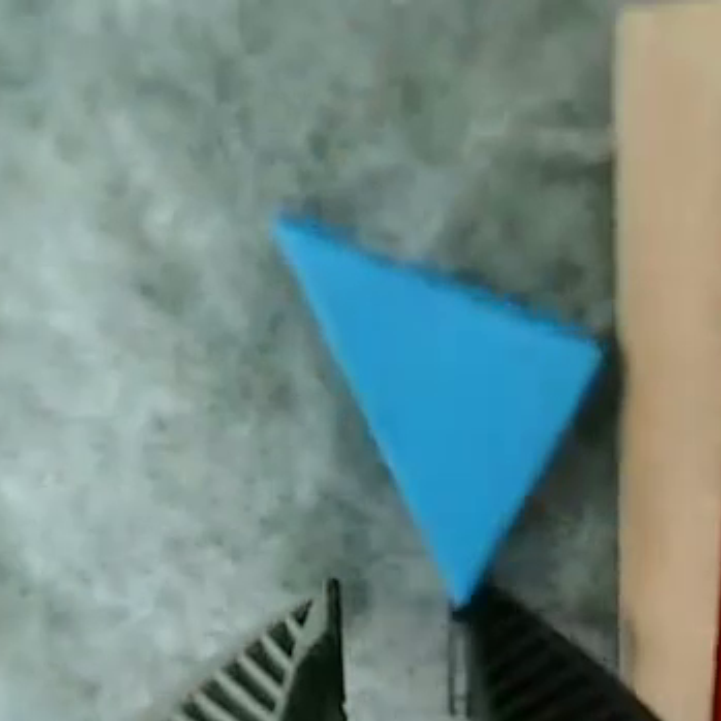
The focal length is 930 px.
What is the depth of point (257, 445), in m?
0.112
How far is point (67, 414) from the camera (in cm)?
11.0
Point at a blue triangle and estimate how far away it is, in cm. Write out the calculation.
Position in the image: (467, 383)
Opposite edges: (365, 416), (558, 322)
Size in pixels = sqrt((558 - 365)^2 + (416 - 322)^2) = 215 px
True size ≈ 2.3 cm
Distance from the camera = focal length * true size / size in pixels = 930 * 2.3 / 215 = 9.9 cm
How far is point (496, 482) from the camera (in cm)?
10.4
